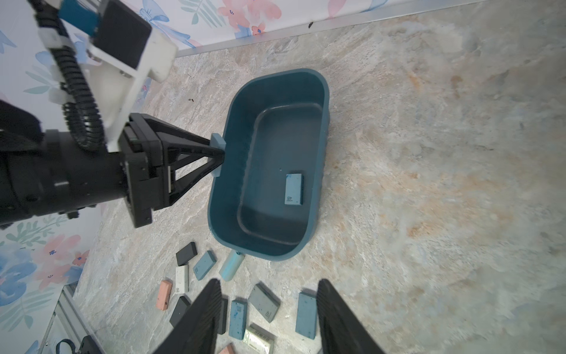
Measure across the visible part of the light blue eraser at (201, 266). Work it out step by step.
Real span ≈ 4.9 cm
Opposite edges: (195, 275), (212, 255)
Span in the image = sqrt((212 - 195)^2 + (275 - 255)^2) = 26 px
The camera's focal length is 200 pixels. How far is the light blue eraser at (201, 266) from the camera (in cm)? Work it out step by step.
Distance from the camera = focal length * real span / span in the image = 200 * 4.9 / 26 = 37.7 cm
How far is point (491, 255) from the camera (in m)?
0.20
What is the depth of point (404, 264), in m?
0.23
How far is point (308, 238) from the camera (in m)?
0.22
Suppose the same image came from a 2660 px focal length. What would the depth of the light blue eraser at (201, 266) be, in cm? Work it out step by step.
Distance from the camera = focal length * real span / span in the image = 2660 * 4.9 / 26 = 501.3 cm
